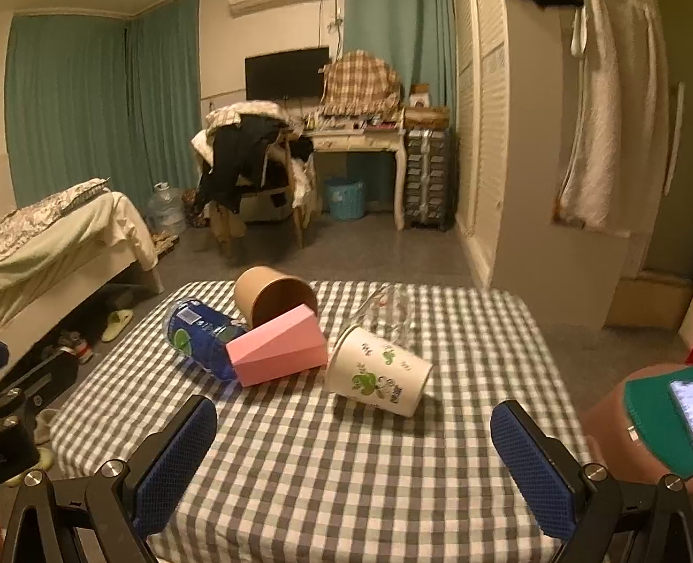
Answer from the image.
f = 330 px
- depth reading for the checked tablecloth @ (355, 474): 23 cm
